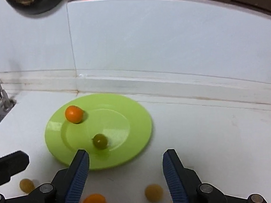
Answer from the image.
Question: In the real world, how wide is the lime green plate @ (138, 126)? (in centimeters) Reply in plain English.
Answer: The lime green plate @ (138, 126) has a width of 21.6 cm.

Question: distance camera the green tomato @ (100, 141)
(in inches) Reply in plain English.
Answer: The z-distance from the camera to the green tomato @ (100, 141) is 12.4 in.

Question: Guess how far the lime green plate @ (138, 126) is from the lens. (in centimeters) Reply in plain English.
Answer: The distance between the lens and the lime green plate @ (138, 126) is 35.9 cm.

